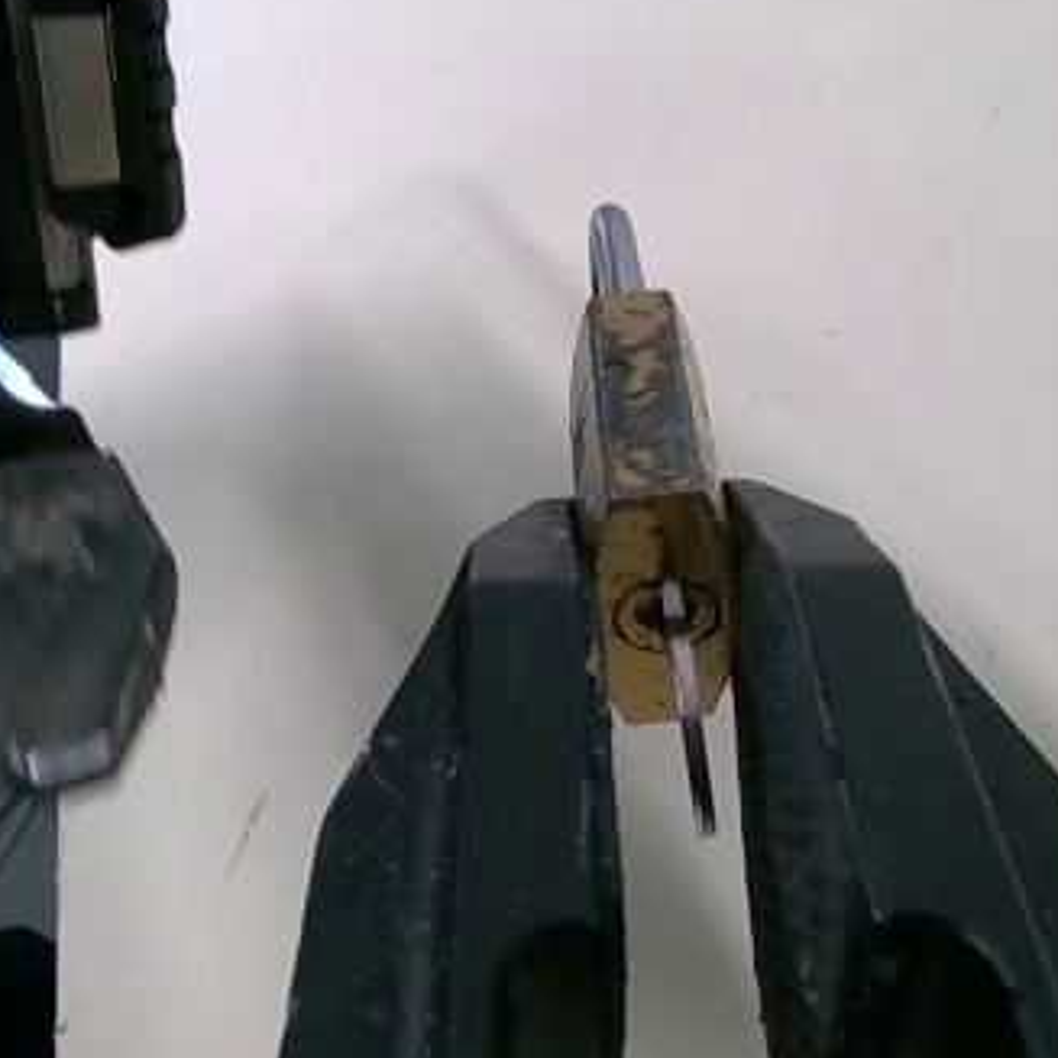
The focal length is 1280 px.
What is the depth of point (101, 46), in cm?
13.5
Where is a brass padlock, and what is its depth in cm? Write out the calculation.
Location: (642, 493)
Edges: (585, 531), (723, 513)
Apparent size = sqrt((723 - 585)^2 + (531 - 513)^2) = 139 px
Actual size ≈ 1.0 cm
Depth = focal length * actual size / apparent size = 1280 * 1.0 / 139 = 9.2 cm
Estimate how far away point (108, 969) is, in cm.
21.3
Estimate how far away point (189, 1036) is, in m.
0.199
